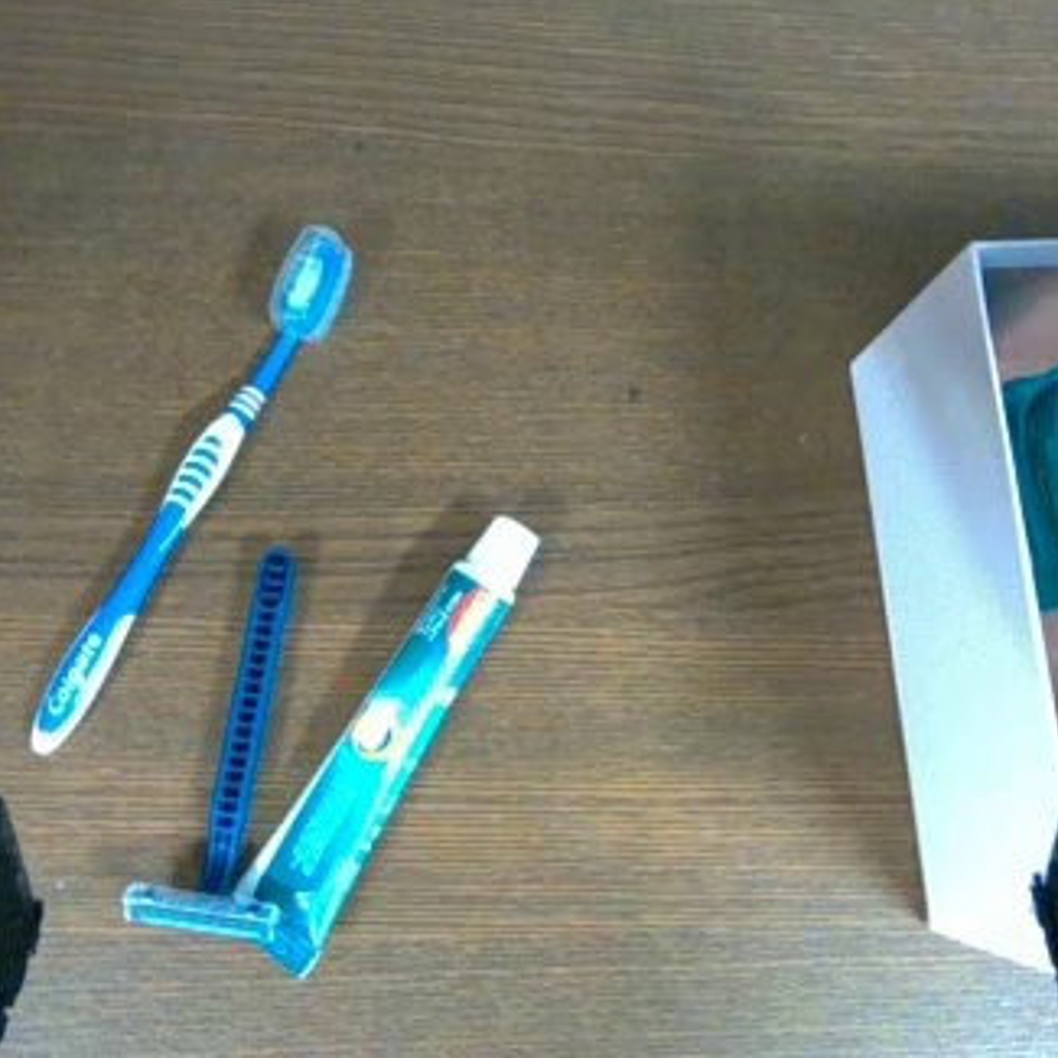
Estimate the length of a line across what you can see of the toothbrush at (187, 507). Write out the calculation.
Actual size ≈ 18.3 cm
Edge pixels: (53, 749), (338, 237)
Size in pixels = √((338 - 53)² + (749 - 237)²) = 586 px
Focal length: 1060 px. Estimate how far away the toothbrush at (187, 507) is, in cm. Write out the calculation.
Distance = focal length · actual size / size in pixels = 1060 · 18.3 / 586 = 33.1 cm
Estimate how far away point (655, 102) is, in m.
0.402
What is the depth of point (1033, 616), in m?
0.262
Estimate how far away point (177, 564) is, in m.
0.340
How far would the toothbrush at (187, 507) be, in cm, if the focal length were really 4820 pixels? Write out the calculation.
Distance = focal length · actual size / size in pixels = 4820 · 18.3 / 586 = 150.5 cm
